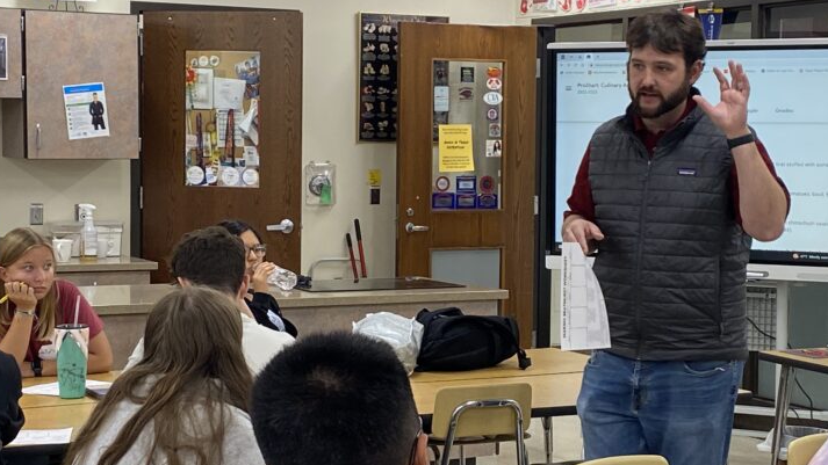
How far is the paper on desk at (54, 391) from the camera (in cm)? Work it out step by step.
Opposite edges: (21, 390), (109, 387)
Real size ≈ 27.8 cm
Size in pixels = √((109 − 21)² + (390 − 387)²) = 88 px
Focal length ≈ 1420 px
Depth = focal length × real size ÷ size in pixels = 1420 × 27.8 ÷ 88 = 448.6 cm
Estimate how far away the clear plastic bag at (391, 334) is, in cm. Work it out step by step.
Opposite edges: (354, 321), (415, 369)
Real size ≈ 27.2 cm
Size in pixels = √((415 − 354)² + (369 − 321)²) = 78 px
Depth = focal length × real size ÷ size in pixels = 1420 × 27.2 ÷ 78 = 495.2 cm
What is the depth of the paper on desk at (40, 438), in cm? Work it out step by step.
Opposite edges: (14, 438), (71, 436)
Real size ≈ 15.5 cm
Size in pixels = √((71 − 14)² + (438 − 436)²) = 57 px
Depth = focal length × real size ÷ size in pixels = 1420 × 15.5 ÷ 57 = 386.1 cm
